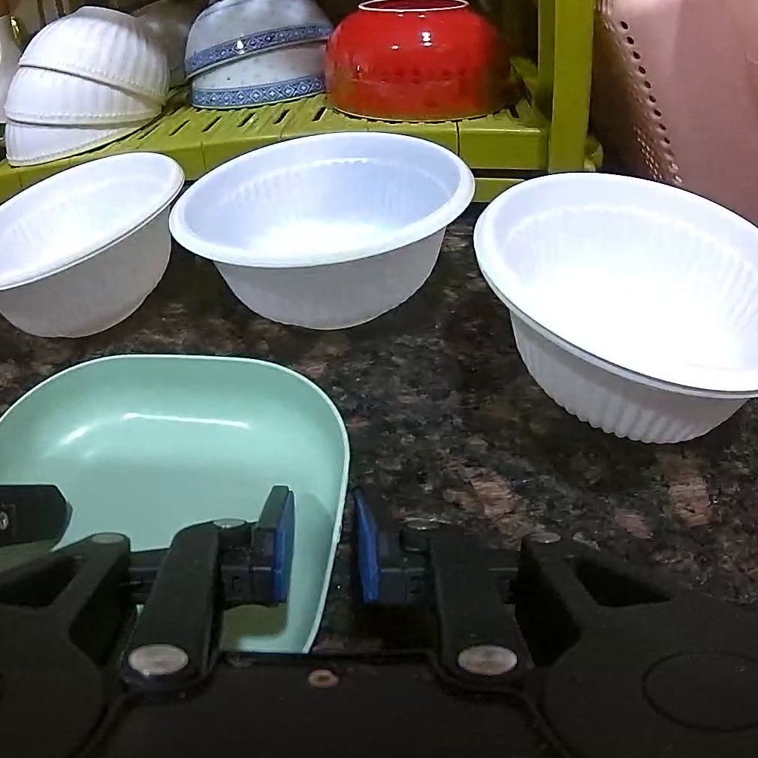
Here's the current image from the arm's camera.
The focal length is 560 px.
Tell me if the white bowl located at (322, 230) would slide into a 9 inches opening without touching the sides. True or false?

true

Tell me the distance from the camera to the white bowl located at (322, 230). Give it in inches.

11.3 inches.

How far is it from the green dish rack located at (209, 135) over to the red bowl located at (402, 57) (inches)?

My estimate is 5.0 inches.

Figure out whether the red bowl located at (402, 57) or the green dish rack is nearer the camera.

The red bowl sits closer.

